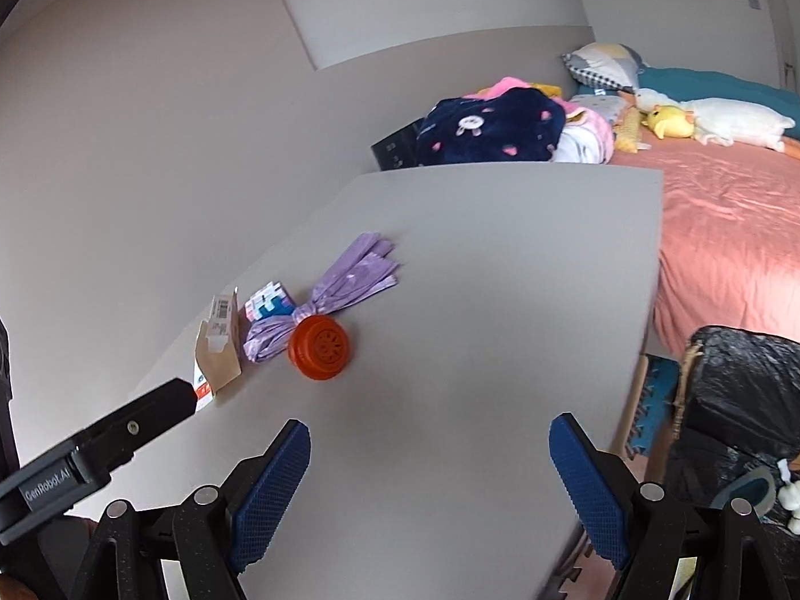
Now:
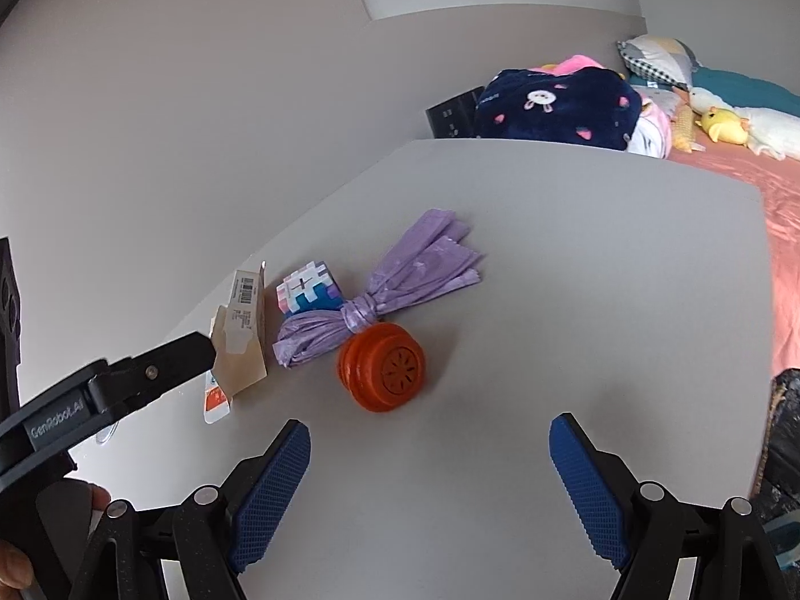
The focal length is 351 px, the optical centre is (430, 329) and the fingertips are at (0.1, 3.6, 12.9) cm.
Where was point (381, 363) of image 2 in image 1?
[313, 341]
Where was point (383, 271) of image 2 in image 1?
[323, 283]
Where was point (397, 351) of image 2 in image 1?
[325, 332]
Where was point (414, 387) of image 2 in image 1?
[342, 359]
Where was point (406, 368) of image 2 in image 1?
[334, 344]
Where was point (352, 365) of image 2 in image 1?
[295, 346]
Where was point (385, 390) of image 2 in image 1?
[320, 361]
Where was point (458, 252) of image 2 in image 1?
[382, 264]
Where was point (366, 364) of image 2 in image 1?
[304, 344]
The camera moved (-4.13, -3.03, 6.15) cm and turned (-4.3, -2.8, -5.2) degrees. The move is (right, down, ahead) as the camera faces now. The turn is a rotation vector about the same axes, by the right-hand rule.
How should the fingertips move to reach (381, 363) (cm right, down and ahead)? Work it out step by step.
In image 1: (313, 341)
Lens distortion: small
Without the rotation = (313, 341) rotated by (4.3, 2.8, 5.2) degrees = (332, 305)
Parallax in y = 305 − 363 = -58 px
Pixels from centre = 305 − 329 = -24 px
Depth = (focal length × move down − pixels from centre × move ahead) ÷ parallax = (351 × (-3.03) − (-24) × 6.15) ÷ (-58) = (-1063.53 − (-147.6)) ÷ (-58) = -915.93 ÷ (-58) = 15.8 cm
Right of the camera = (x − centre x) × depth ÷ focal length = (381 − 430) × 15.8 ÷ 351 = -2.2 cm
Down from the camera = (y − centre y) × depth ÷ focal length = (363 − 329) × 15.8 ÷ 351 = 1.5 cm
From the fingertips = (right, down, depth) − fingertips = (-2.2, 1.5, 15.8) − (0.1, 3.6, 12.9) = (-2.3, -2.1, 2.9) cm
Between the fingers? no
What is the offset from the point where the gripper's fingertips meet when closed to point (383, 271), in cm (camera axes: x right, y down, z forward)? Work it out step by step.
In image 1: (323, 283)
Lens distortion: too large to triangulate
Depth ≈ 23.0 cm
Right of the camera = (x − centre x) × depth ÷ focal length = (383 − 430) × 23.0 ÷ 351 = -3.1 cm
Down from the camera = (y − centre y) × depth ÷ focal length = (271 − 329) × 23.0 ÷ 351 = -3.8 cm
From the fingertips = (right, down, depth) − fingertips = (-3.1, -3.8, 23.0) − (0.1, 3.6, 12.9) = (-3.2, -7.4, 10.1) cm
Between the fingers? no
